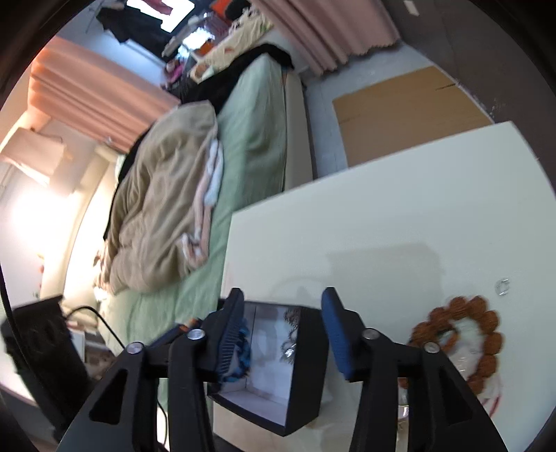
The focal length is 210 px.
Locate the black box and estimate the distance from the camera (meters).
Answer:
(306, 382), 0.144 meters

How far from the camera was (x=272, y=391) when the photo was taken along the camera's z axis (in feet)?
0.636

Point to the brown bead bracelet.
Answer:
(466, 341)

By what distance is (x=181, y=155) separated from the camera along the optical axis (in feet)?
1.662

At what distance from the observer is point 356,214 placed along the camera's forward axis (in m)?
0.214

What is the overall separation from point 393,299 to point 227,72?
3.736 feet

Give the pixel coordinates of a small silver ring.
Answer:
[502, 287]

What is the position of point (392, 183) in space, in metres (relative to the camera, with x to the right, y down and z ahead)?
(0.116, -0.058, 0.196)

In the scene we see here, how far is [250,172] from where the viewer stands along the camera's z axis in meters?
0.455

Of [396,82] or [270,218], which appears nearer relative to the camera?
[270,218]

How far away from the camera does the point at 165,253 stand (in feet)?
1.245

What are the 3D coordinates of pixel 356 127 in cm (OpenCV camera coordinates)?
(34.4, -51.6, 84.6)

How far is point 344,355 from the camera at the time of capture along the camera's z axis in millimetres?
71

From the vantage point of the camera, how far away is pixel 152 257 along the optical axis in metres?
0.388

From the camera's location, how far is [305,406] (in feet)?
0.458

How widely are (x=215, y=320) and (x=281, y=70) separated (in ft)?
3.968

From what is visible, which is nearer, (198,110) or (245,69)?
(198,110)

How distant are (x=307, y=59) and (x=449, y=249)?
1.450 metres

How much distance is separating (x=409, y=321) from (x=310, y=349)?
0.086 meters

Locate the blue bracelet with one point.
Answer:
(243, 358)

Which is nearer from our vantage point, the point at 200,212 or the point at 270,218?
the point at 270,218
